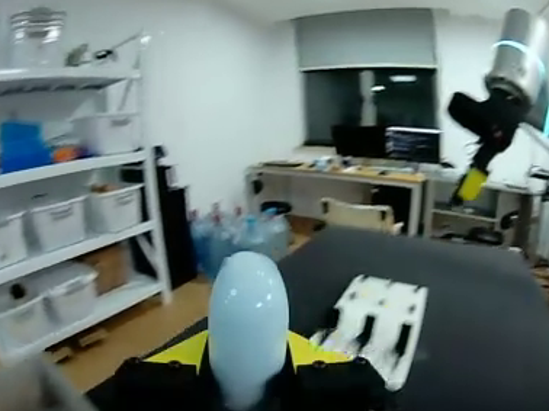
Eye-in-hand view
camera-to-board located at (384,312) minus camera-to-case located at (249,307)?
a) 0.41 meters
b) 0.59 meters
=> a
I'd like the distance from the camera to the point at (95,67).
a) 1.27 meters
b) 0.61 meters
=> a
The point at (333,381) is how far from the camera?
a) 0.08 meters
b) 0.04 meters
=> a
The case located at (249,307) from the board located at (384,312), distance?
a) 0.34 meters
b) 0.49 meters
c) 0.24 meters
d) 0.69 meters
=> b
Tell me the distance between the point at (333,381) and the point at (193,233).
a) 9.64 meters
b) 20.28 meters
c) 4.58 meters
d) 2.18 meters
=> d
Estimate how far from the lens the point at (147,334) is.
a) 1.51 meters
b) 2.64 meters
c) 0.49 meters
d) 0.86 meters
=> a
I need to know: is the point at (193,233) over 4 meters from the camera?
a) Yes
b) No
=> b
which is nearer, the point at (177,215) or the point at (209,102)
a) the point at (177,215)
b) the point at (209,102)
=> a
